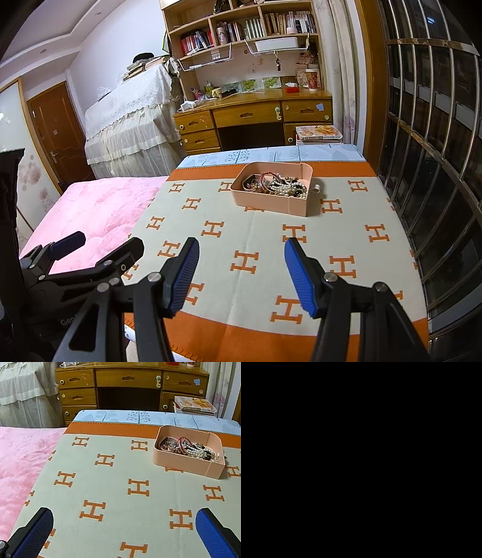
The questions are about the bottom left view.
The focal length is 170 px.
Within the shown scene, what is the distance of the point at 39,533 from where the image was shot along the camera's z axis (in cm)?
8.8

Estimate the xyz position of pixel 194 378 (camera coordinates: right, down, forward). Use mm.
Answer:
(529, -587, 1034)

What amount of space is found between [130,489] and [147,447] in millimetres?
156

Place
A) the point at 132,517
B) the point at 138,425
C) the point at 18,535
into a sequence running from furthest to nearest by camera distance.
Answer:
the point at 138,425 > the point at 132,517 > the point at 18,535

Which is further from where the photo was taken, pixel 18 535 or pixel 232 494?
pixel 232 494

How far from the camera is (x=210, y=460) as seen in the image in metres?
0.395

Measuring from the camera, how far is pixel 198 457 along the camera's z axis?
1.309 ft

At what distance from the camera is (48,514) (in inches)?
4.02

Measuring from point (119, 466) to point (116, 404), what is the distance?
49.75 inches

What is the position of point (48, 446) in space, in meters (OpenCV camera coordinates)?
(-0.318, -0.060, 0.704)

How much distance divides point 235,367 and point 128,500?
1.165 meters

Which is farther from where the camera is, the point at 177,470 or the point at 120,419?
the point at 120,419

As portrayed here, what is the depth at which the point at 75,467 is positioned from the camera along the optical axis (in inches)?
16.43

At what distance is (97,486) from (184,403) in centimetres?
83.2

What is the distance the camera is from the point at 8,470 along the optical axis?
23.70 inches

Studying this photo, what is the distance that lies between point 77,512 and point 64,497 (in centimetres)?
5.3

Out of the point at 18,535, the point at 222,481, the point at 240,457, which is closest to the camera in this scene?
the point at 18,535

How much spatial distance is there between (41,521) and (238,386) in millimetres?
1240

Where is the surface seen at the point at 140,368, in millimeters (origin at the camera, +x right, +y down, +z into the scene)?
(142, -649, 1075)

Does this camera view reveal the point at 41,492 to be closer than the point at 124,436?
Yes

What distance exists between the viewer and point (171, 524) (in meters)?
0.293

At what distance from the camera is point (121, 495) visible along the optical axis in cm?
35.2

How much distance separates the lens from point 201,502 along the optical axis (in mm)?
324
